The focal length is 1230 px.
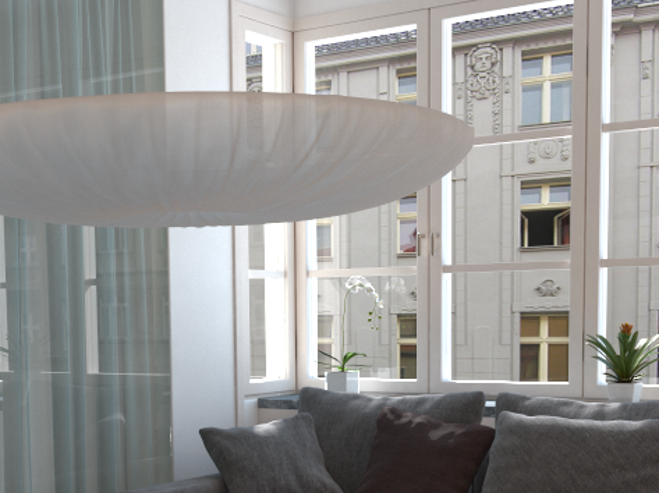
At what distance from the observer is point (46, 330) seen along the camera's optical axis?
4400mm

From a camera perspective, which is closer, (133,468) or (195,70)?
(133,468)

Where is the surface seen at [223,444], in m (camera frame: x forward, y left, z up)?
(4.71, 0.41, -0.76)

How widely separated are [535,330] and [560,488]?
60165mm

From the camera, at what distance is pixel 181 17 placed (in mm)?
5181

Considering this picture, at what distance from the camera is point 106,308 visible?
469 cm

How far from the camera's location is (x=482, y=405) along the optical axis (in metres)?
4.71

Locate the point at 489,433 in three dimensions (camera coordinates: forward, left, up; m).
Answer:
(4.54, -0.59, -0.69)

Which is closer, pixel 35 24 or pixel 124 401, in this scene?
pixel 35 24

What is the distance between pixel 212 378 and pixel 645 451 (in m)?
1.90

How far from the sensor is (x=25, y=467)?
14.0ft

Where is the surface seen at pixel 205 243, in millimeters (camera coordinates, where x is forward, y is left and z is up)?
(5251, 525, 15)

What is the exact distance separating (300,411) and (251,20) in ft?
5.75

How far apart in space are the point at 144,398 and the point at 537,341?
196 ft

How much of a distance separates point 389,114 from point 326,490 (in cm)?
228

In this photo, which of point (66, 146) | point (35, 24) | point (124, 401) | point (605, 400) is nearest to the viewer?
point (66, 146)

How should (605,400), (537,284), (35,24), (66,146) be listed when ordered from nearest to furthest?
(66,146), (35,24), (605,400), (537,284)

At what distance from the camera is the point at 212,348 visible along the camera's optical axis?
17.3 feet

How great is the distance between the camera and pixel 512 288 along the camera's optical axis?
6442 cm

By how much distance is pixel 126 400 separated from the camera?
476 centimetres

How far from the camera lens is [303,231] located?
5818 millimetres

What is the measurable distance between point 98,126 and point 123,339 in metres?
2.31

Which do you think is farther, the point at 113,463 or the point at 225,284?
the point at 225,284
